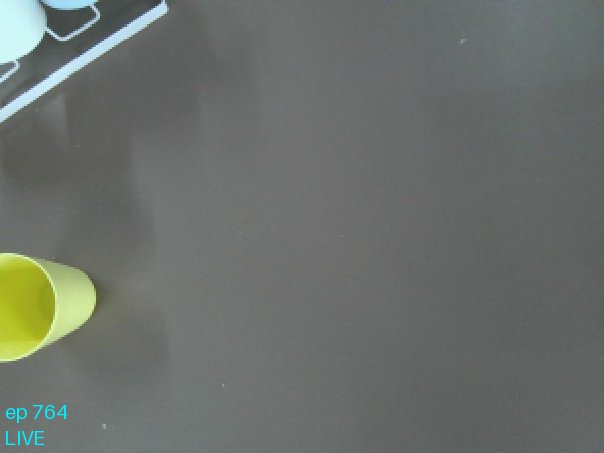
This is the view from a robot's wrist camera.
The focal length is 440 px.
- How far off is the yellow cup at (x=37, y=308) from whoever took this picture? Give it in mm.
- 376 millimeters.
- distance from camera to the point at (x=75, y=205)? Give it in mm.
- 393 millimeters.
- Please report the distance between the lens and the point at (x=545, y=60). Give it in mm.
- 407 millimeters.
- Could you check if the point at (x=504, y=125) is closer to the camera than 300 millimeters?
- No.
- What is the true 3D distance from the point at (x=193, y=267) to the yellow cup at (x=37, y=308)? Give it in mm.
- 137 millimeters.
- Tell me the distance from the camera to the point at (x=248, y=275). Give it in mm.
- 390 millimeters.
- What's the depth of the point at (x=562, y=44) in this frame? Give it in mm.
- 408 millimeters.
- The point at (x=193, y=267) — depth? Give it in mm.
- 390 millimeters.
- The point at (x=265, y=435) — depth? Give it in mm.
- 379 millimeters.
